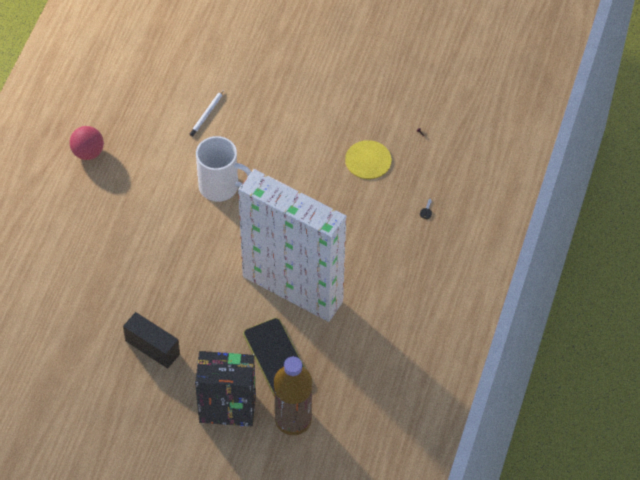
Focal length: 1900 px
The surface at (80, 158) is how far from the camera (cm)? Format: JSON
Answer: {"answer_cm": 368}
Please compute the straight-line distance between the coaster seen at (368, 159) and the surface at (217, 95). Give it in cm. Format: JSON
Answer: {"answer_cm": 33}
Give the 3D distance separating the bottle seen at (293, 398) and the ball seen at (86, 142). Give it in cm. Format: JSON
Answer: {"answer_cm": 72}
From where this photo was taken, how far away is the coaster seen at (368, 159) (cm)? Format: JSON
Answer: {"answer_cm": 371}
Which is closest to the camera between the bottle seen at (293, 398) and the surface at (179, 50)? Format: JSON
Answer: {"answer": "bottle seen at (293, 398)"}
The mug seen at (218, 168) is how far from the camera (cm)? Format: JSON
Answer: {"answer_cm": 357}
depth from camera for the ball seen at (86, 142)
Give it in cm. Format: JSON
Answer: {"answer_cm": 365}
